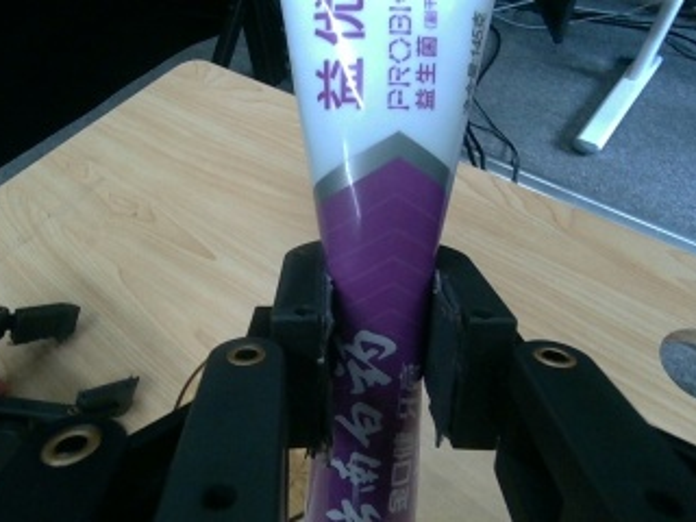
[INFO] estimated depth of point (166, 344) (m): 0.320
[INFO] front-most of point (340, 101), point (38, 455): point (38, 455)
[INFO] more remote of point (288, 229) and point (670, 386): point (288, 229)
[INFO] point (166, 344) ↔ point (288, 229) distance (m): 0.126
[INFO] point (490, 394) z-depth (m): 0.081
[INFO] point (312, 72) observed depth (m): 0.078
